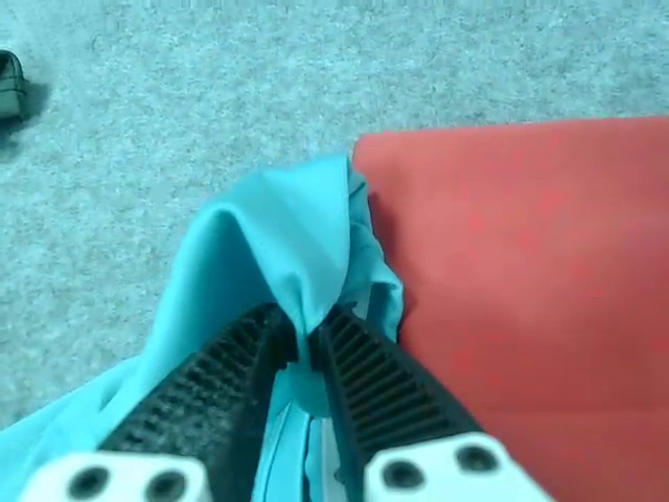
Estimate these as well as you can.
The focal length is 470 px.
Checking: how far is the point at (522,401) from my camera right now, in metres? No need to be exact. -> Depth: 0.13 metres.
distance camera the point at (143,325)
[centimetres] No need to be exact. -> Close to 18 centimetres.
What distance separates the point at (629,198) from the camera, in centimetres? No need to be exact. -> 15 centimetres from the camera.
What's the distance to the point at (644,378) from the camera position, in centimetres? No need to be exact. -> 13 centimetres.
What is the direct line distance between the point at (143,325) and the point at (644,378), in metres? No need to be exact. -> About 0.16 metres, straight-line.
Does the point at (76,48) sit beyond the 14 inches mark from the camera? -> no
